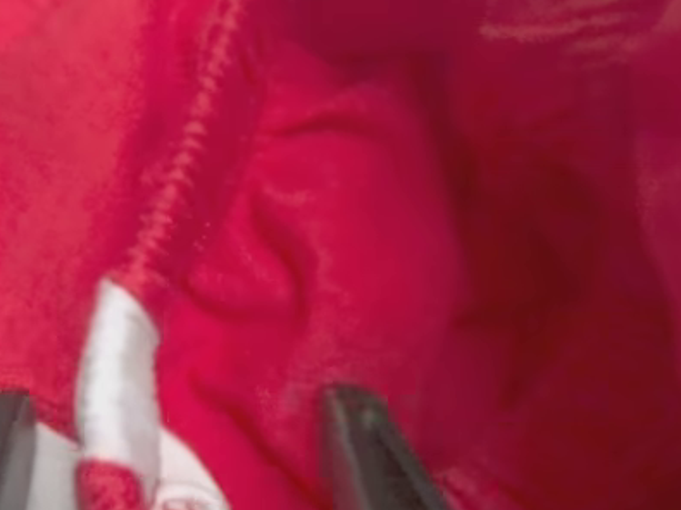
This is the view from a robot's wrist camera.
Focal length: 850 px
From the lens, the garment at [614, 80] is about 8.0 centimeters away.
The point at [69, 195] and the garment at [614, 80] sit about 6.2 centimeters from each other.
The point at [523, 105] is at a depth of 9.0 centimeters.
